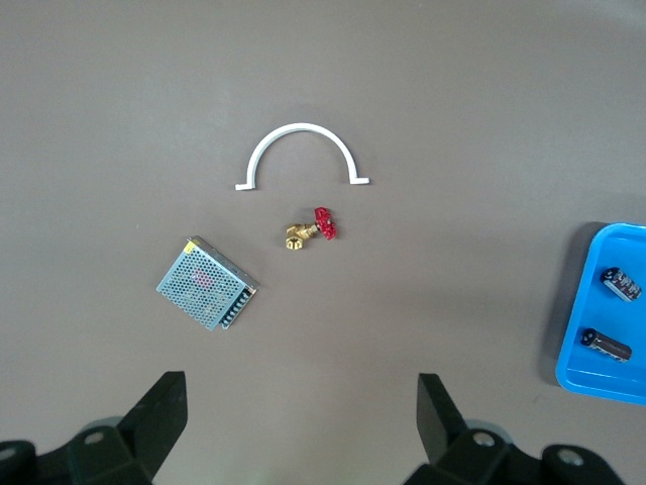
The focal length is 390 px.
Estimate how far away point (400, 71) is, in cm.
56.5
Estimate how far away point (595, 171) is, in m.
0.568
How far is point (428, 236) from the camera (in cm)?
60.2
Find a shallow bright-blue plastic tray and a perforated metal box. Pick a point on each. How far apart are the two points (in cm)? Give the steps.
Shallow bright-blue plastic tray: pixel (577, 332), depth ≈ 60.5 cm
Perforated metal box: pixel (207, 285), depth ≈ 60.6 cm
Offset in the image plane ≈ 58.1 cm
Depth offset = 60.6 - 60.5 = 0.1 cm
Distance = sqrt(offset in the image plane^2 + depth offset^2) = sqrt(58.1^2 + 0.1^2) = 58.1 cm
